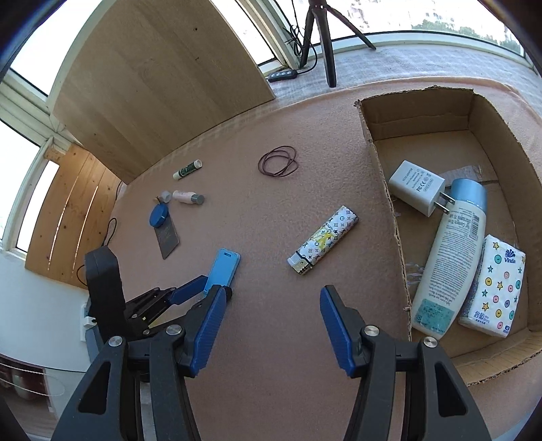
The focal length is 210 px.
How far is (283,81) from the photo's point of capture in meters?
0.355

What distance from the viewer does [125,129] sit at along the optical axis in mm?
385

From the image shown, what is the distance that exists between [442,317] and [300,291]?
13.6 cm

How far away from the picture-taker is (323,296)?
0.109m

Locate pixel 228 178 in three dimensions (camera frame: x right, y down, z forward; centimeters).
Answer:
(-6.8, -8.7, 31.0)

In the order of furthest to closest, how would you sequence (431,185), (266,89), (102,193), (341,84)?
(102,193), (266,89), (341,84), (431,185)

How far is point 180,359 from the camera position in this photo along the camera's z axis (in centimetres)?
6.3

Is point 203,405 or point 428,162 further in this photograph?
point 203,405

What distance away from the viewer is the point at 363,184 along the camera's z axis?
20.7 centimetres

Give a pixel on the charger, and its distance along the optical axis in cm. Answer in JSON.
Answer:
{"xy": [417, 192], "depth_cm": 14.4}

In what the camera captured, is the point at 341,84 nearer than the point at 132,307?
No

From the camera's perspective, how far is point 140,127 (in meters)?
0.386

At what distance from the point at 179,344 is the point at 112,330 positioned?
0.095 m

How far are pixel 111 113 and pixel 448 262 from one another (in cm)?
65.9

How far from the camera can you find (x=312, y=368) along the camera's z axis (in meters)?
0.169

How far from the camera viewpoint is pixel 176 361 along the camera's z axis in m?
0.061

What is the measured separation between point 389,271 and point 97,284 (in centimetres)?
23.5

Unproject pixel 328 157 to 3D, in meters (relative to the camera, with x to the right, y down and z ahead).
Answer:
(0.070, -0.096, 0.239)
